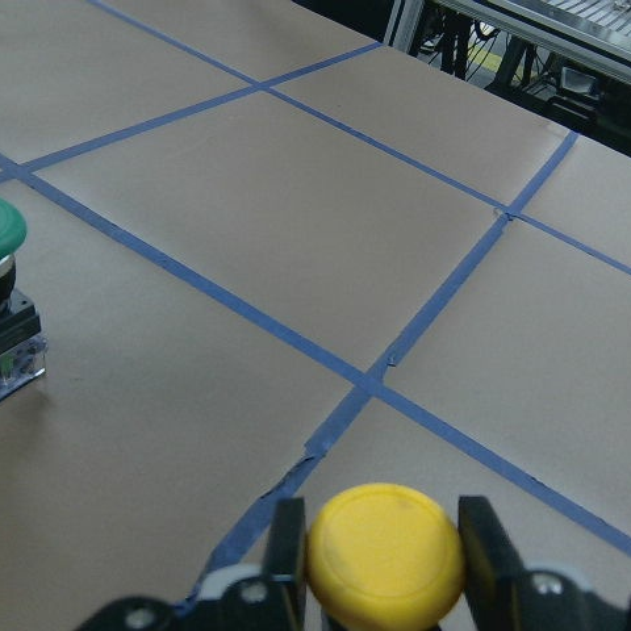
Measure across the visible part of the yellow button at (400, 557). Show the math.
Actual size ≈ 3.5 cm
Opposite edges: (308, 557), (462, 557)
Size in the image = 462 - 308 = 154 px
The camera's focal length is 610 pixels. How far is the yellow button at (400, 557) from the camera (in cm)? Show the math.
Depth = focal length × actual size / size in the image = 610 × 3.5 / 154 = 13.9 cm
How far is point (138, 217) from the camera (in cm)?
34.6
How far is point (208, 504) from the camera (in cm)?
22.9
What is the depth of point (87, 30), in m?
0.51
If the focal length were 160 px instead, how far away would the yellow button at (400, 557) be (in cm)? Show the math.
Depth = focal length × actual size / size in the image = 160 × 3.5 / 154 = 3.6 cm
